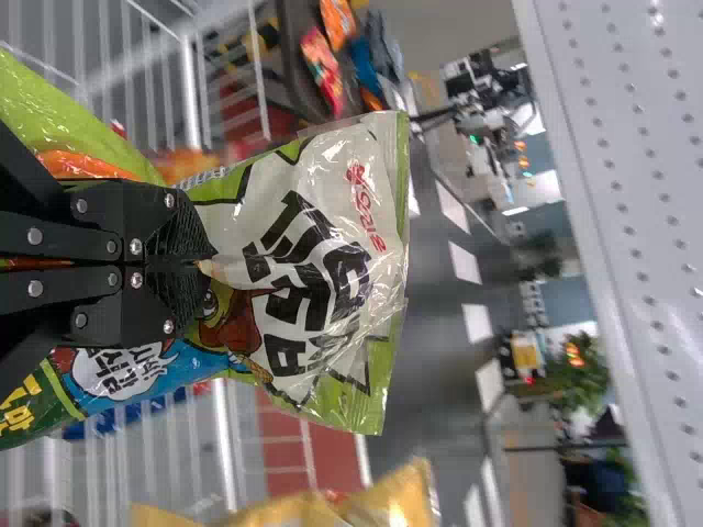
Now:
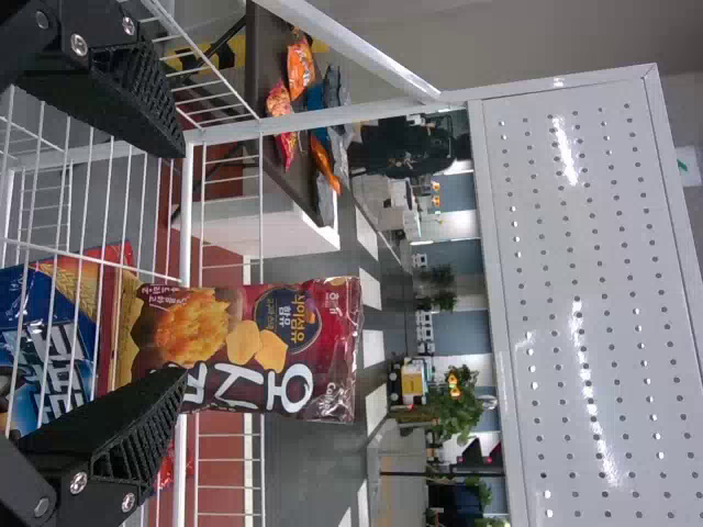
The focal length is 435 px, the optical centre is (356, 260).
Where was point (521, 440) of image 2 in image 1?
[604, 258]
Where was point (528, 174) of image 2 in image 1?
out of view
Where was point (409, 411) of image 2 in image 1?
[526, 384]
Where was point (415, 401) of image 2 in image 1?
[533, 374]
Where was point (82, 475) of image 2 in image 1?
on the gripper
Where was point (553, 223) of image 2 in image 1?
out of view
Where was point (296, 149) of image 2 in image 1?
[344, 98]
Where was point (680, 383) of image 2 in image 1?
out of view
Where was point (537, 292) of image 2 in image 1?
[599, 61]
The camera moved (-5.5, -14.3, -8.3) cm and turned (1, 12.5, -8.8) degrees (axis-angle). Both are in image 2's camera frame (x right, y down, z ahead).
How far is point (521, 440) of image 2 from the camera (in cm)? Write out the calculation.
Same point in image 1: (604, 258)
Lens distortion: small
With the camera's turn undone = (604, 258) rotated by (-1, -12.5, 8.8) degrees = (488, 293)
Parallax in y = 293 - 440 = -147 px
Pixels from centre = 293 - 260 = 33 px
Depth = (focal length * move down - pixels from centre * move ahead) / parallax = (435 * (-14.3) - 33 * (-8.3)) / (-147) = (-6220.5 - (-273.9)) / (-147) = -5946.6 / (-147) = 40.5 cm
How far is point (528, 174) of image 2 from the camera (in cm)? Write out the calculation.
Same point in image 1: out of view, so can't triangulate
Depth by eye: about 43.7 cm
